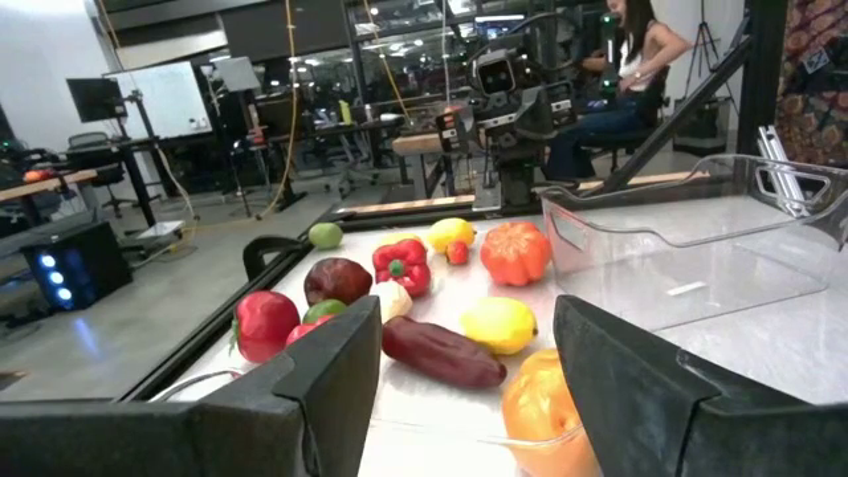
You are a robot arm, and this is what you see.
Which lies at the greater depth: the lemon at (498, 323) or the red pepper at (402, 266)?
the red pepper

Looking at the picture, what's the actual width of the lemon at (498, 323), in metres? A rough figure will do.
approx. 0.06 metres

